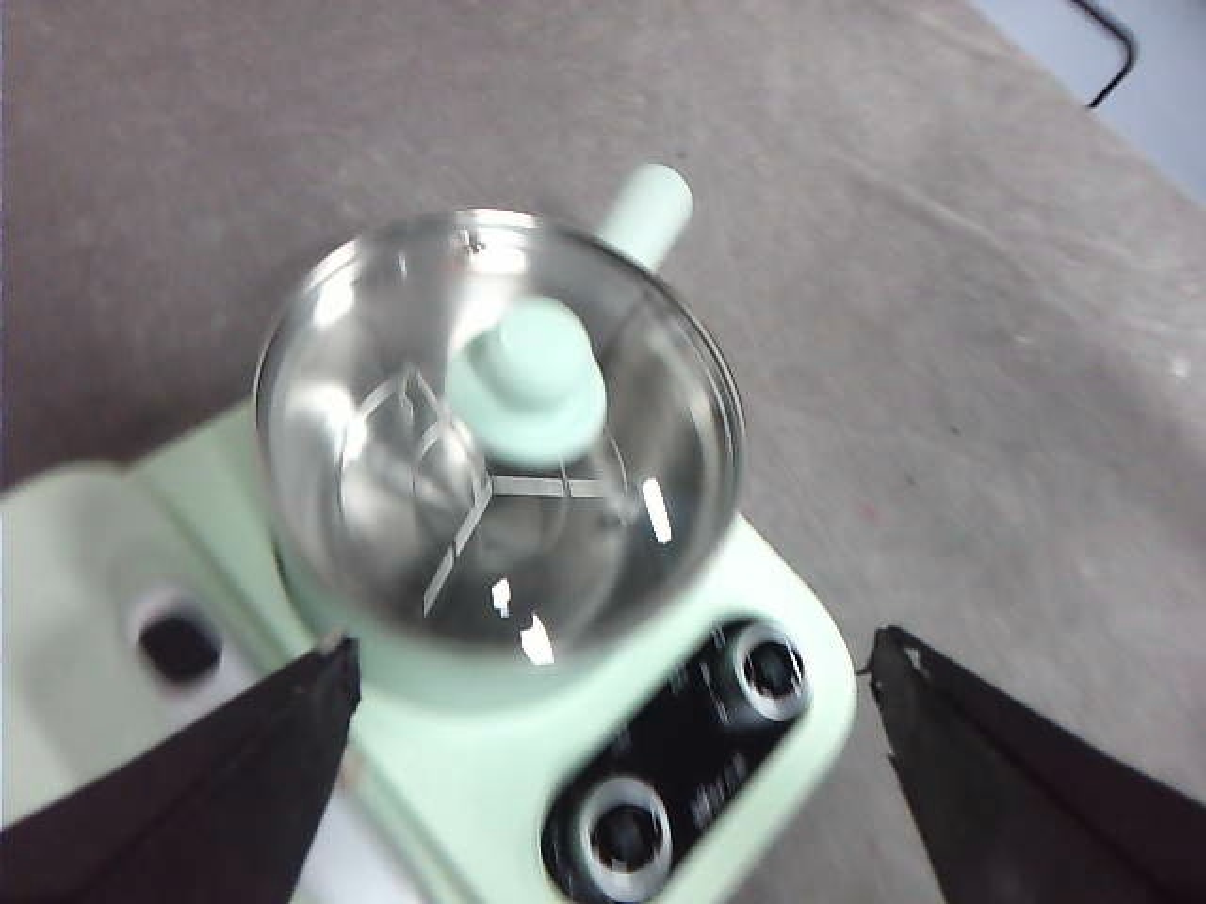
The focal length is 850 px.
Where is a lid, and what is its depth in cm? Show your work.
Pixel: (500, 443)
Edge pixels: (490, 328), (582, 455)
Size in the image = √((582 - 490)² + (455 - 328)²) = 157 px
Physical size ≈ 4.6 cm
Depth = focal length · physical size / size in the image = 850 · 4.6 / 157 = 24.9 cm
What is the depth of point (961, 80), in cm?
69.0
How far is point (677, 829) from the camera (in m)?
0.318
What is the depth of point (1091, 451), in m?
0.544
